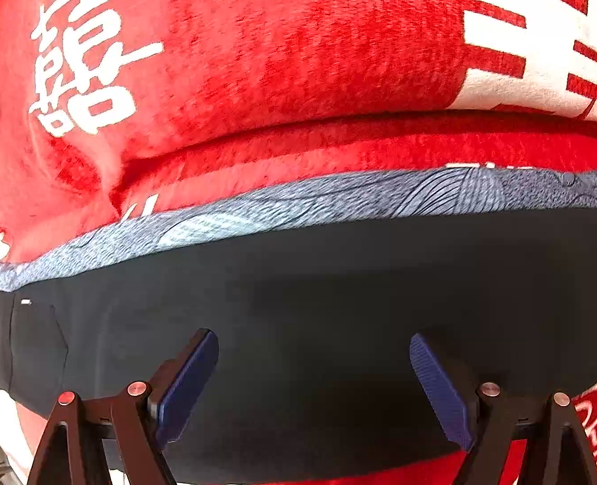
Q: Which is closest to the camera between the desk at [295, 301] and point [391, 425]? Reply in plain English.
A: This photo doesn't show any desk.
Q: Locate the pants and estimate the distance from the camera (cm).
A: [311, 274], 14.7 cm
